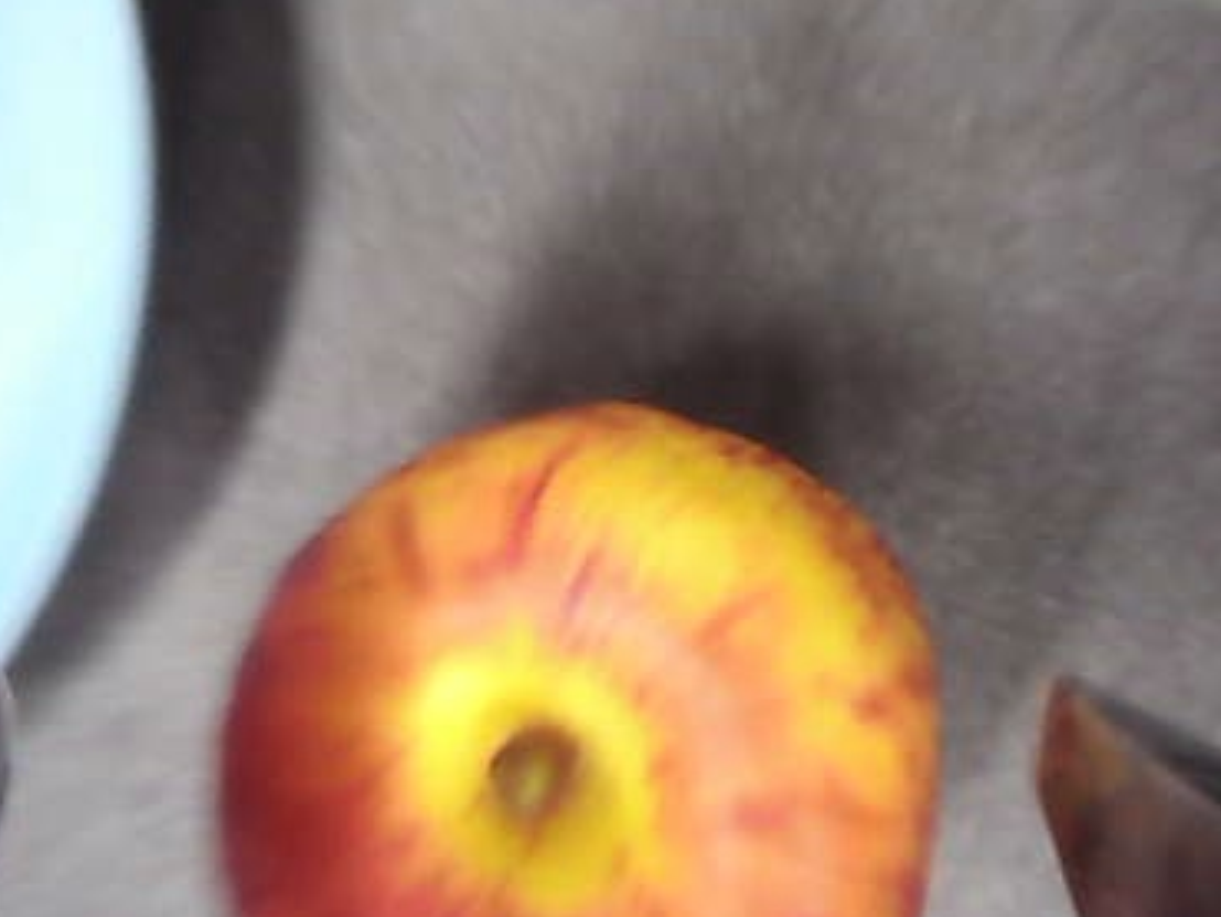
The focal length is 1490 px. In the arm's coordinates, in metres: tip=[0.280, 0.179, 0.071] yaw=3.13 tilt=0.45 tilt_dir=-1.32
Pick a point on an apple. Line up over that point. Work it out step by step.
Apple: pixel (580, 776)
Going straight down, the gripper lands at: (531, 717)
Error right in the image ≈ 0.005 m
Error up in the image ≈ -0.005 m
Image right, in the arm's axes = (cos(yaw), sin(yaw)) = (cos(3.13), sin(3.13)) = (-1.000, 0.012)
Image up, in the arm's axes = (-sin(yaw), cos(yaw)) = (-0.012, -1.000)
Move = error right * image right + error up * image up = 0.005 * (-1.000, 0.012) + (-0.005) * (-0.012, -1.000) = (-0.005, 0.005) m
Goal = tip + move = (0.280, 0.179) + (-0.005, 0.005) = (0.275, 0.184) m
Length of the move = sqrt((-0.005)^2 + 0.005^2) = 0.007 m
Already lined up (within 0.02 m)? 0.007 < 0.02, so yes
